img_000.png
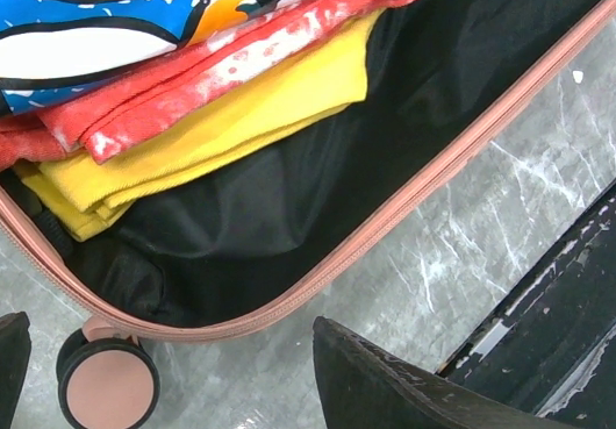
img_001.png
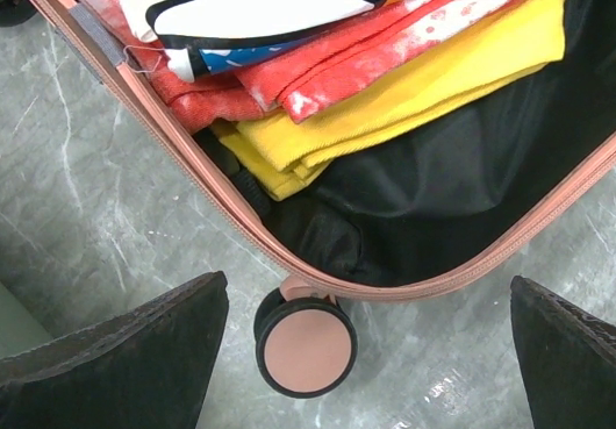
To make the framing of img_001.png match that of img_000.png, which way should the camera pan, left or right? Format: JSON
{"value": "right"}
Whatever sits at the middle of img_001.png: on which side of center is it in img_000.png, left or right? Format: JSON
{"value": "left"}
